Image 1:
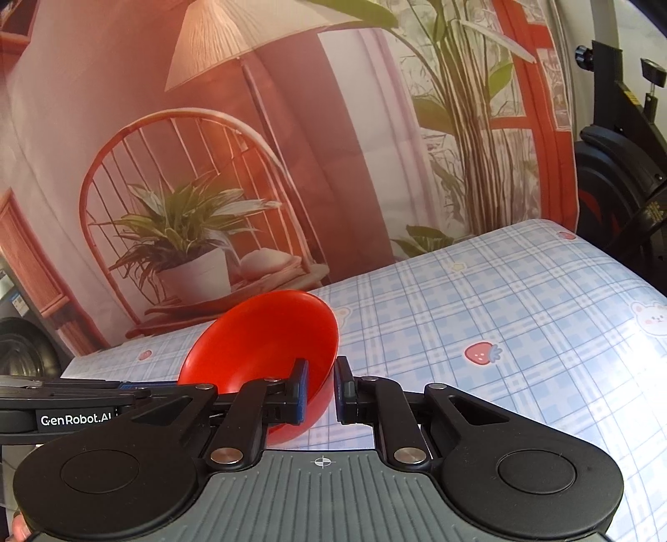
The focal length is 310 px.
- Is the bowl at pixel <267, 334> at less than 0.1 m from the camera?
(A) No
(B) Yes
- A
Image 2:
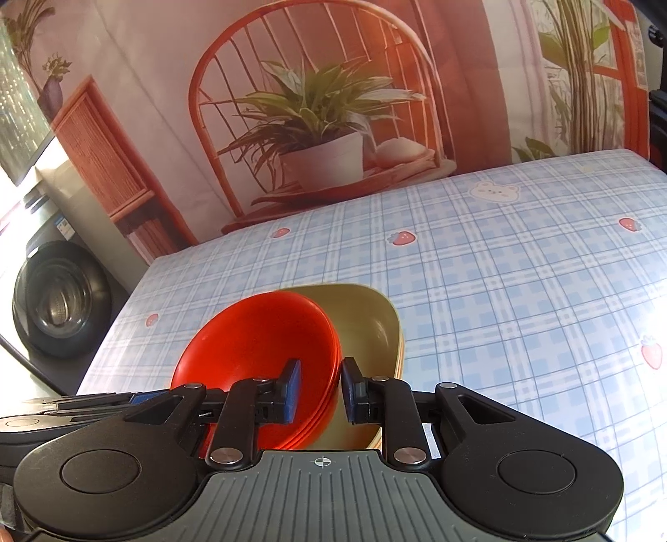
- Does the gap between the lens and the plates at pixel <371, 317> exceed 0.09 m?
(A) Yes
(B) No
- A
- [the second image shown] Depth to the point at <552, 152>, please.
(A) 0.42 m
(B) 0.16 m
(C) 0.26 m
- A
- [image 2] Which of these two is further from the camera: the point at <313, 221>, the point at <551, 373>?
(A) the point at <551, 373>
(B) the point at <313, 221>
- B
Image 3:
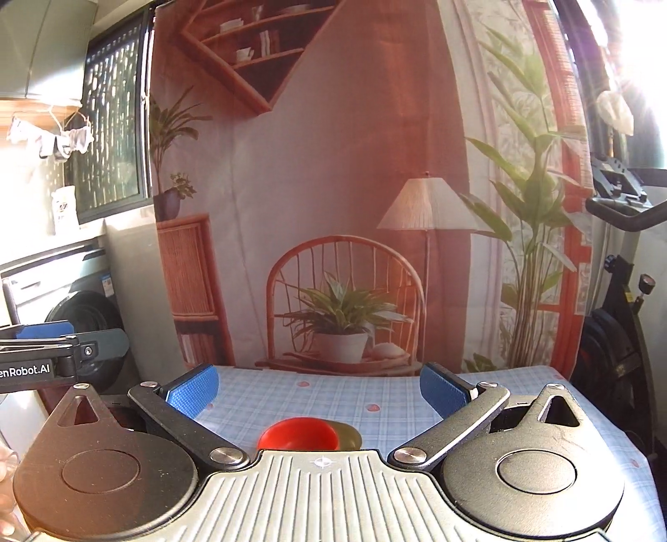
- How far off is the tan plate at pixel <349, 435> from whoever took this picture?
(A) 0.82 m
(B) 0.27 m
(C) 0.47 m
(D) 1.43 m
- C
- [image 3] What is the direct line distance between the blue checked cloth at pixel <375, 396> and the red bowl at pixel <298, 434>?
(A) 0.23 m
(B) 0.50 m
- A
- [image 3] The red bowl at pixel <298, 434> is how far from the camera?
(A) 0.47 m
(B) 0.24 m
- A
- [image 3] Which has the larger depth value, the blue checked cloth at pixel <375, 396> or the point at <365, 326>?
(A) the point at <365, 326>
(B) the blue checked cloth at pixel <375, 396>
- A
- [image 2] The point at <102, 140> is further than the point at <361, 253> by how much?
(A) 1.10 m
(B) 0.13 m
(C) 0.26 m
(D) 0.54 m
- B
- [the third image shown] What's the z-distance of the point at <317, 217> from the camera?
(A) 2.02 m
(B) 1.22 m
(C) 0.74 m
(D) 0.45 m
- C
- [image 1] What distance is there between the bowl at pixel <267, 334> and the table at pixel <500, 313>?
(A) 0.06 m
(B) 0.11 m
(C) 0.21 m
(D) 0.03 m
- C
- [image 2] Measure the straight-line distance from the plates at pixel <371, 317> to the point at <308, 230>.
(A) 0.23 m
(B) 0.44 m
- A
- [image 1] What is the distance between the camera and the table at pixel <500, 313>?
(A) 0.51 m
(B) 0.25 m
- B
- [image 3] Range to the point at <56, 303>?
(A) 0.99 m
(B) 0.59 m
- A
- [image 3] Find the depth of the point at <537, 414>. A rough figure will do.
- 0.06 m
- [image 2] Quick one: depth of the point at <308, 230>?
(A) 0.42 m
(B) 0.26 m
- A
